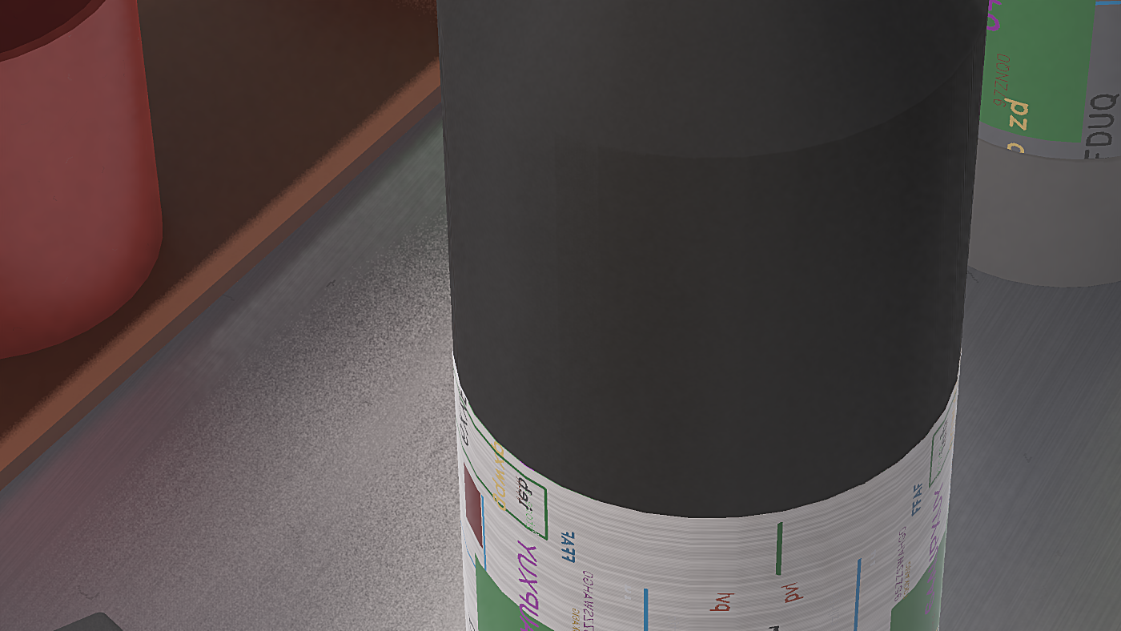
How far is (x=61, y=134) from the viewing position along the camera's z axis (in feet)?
2.671

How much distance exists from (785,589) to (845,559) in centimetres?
1.1

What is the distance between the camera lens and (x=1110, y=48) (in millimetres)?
820

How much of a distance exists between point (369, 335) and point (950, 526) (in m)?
0.148

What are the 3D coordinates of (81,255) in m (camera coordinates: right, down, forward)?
(-0.111, -0.014, 0.839)

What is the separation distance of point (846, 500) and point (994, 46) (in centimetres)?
25.0

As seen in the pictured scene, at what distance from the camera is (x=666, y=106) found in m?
0.542

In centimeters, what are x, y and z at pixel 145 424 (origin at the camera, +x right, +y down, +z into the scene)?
(-9.6, 2.5, 83.8)

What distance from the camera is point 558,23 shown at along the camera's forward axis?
547 millimetres

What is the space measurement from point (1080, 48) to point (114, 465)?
0.240 metres

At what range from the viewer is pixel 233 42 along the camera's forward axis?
36.82 inches

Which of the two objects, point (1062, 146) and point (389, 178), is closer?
point (1062, 146)

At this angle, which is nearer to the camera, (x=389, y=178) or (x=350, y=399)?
(x=350, y=399)

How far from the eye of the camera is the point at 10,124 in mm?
804

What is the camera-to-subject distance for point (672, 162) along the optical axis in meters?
0.545

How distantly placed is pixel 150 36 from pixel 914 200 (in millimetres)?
409

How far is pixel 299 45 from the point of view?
93.4 centimetres

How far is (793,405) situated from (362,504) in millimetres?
252

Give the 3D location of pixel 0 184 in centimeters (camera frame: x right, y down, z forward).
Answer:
(-12.6, -2.9, 81.3)

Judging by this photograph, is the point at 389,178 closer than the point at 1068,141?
No

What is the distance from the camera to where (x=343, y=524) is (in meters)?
0.813
